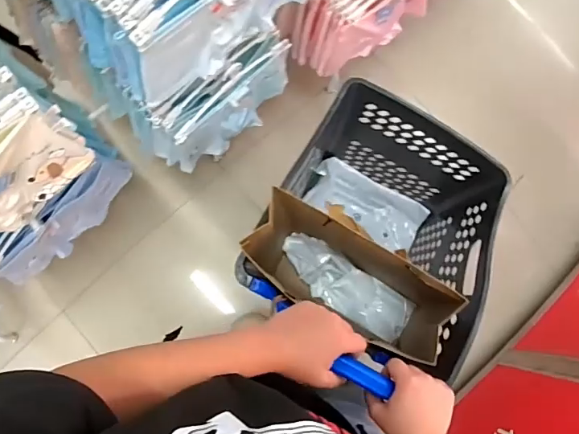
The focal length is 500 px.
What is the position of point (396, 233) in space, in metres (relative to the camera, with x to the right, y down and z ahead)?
(0.287, 0.041, 1.313)

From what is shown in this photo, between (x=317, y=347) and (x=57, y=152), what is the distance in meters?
0.39

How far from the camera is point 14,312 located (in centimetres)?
121.3

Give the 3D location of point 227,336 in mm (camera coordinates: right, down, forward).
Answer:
(-55, 108, 439)

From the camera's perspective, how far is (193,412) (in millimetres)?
295

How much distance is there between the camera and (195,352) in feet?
1.34

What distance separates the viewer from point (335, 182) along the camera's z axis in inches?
50.42

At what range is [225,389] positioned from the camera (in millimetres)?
352

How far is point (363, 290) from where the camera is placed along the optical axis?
984 mm

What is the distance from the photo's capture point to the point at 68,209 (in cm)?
82.1

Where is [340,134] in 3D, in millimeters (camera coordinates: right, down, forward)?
(123, -195, 1166)

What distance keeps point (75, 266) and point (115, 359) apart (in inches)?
38.87

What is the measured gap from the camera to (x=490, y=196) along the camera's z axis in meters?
0.95

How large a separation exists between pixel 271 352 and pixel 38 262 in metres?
0.62

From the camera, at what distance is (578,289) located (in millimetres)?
1159
